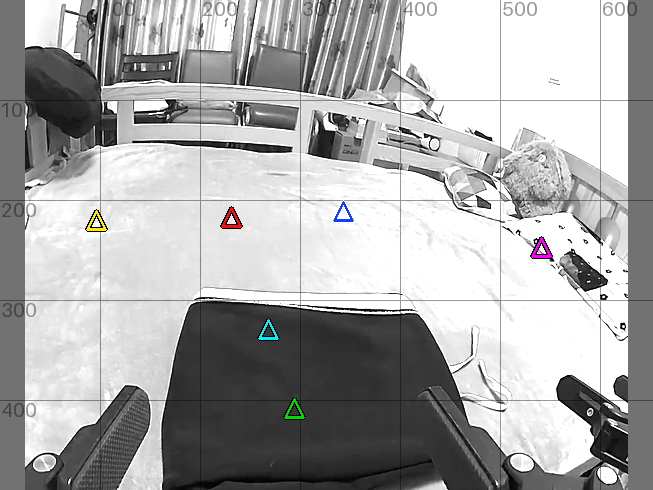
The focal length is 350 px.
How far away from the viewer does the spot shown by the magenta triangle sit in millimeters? 1091 mm
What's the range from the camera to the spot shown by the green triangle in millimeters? 320 mm
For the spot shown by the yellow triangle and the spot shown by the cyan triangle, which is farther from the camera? the spot shown by the yellow triangle
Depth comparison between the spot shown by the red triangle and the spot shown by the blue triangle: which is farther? the spot shown by the blue triangle
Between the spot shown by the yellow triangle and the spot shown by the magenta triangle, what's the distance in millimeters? 1355 mm
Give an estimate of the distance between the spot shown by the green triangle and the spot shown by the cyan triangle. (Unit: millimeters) 111 mm
